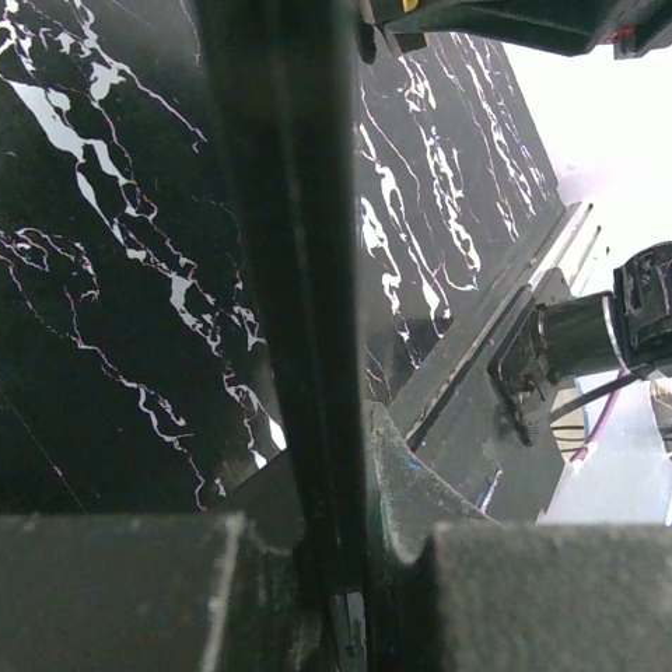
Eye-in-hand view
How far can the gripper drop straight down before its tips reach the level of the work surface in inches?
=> Approx. 3.7 inches
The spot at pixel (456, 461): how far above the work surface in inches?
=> Approx. 0.0 inches
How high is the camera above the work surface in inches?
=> Approx. 7.5 inches
